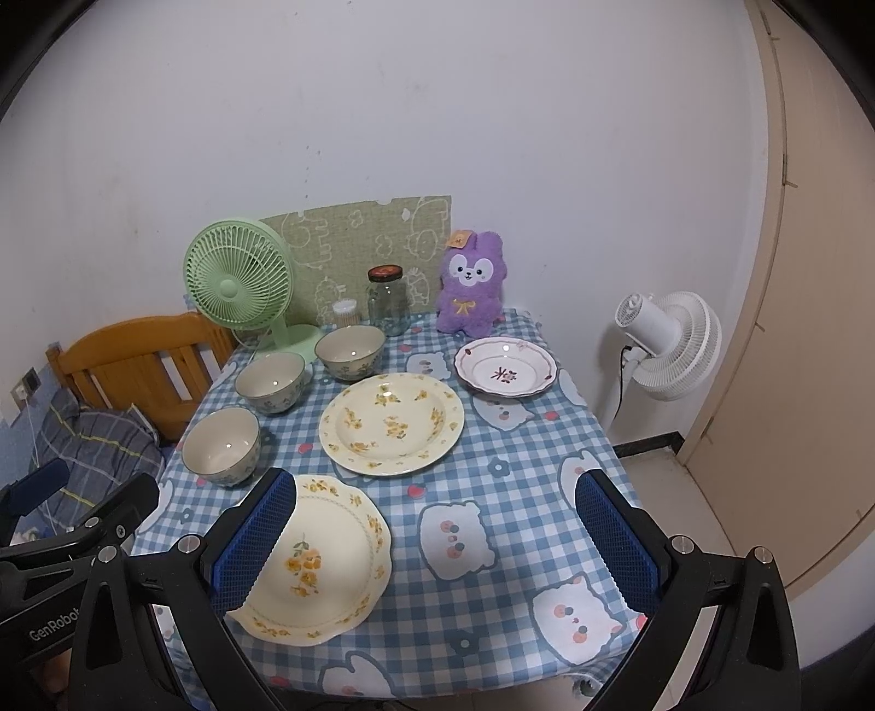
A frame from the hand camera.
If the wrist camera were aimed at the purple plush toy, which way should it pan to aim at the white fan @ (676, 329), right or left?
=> right
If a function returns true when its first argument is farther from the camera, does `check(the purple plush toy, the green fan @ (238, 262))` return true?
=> yes
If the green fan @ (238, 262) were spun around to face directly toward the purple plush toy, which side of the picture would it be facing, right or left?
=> right
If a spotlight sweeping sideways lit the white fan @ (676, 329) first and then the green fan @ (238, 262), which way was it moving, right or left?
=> left
